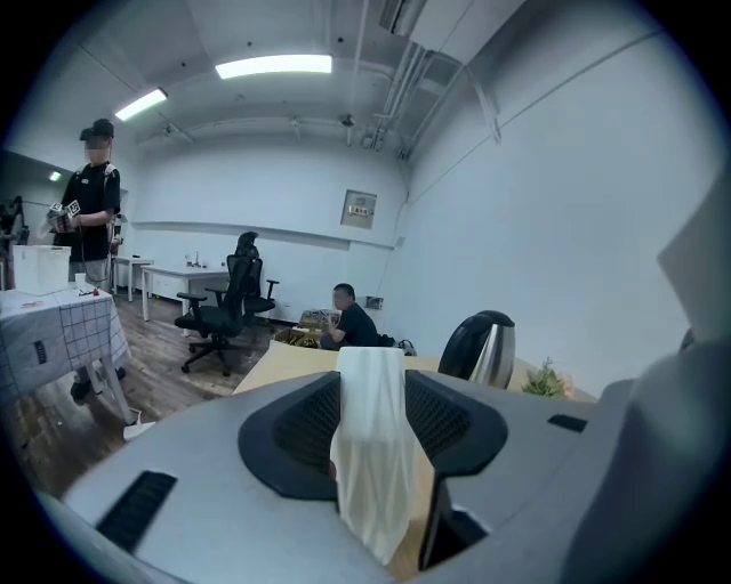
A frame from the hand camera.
The range from the camera to the spot at <478, 266> is 0.99 m.
Between the spot at <420, 131> and the spot at <229, 222>, the one lying at greater depth is the spot at <229, 222>.
Looking at the spot at <426, 356> and the spot at <425, 181>, the one further back is the spot at <425, 181>.
The Euclidean distance from the spot at <425, 181> to the spot at <426, 356> measures 1.97 m.
